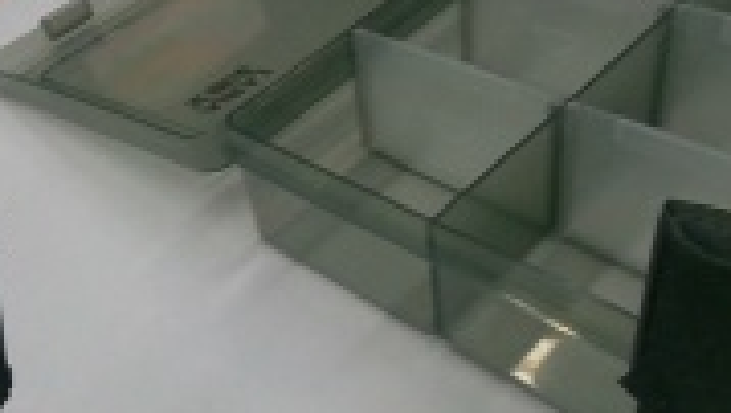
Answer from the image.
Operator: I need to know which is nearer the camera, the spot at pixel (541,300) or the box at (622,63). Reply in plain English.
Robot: Going with the spot at pixel (541,300).
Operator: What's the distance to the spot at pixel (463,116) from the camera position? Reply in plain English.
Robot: The camera is 23.3 cm from the spot at pixel (463,116).
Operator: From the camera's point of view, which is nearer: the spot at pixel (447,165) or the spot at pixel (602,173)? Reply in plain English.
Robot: The closer one is the spot at pixel (602,173).
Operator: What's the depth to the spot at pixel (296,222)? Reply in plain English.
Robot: About 22.5 cm.
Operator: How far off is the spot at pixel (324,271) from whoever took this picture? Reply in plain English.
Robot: Approximately 23.1 cm.
